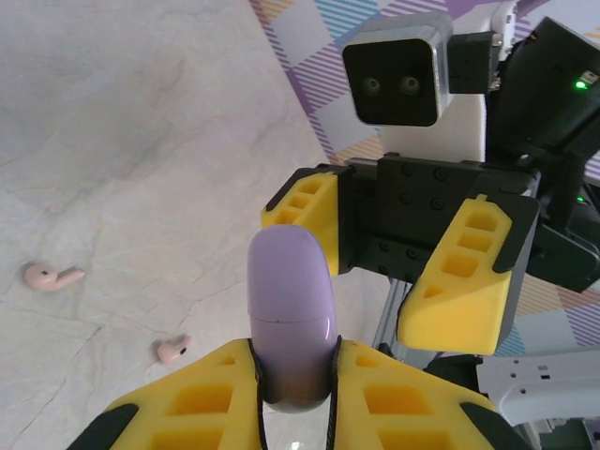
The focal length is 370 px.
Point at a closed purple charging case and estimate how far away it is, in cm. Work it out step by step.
Location: (289, 310)
Opposite edges: (281, 225), (303, 406)
Size in pixels = sqrt((303 - 281)^2 + (406 - 225)^2) = 182 px
True size: about 4.2 cm
Depth = focal length * true size / size in pixels = 370 * 4.2 / 182 = 8.5 cm
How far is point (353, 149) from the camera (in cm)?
69.5
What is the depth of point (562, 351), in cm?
70.3
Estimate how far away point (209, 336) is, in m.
0.315
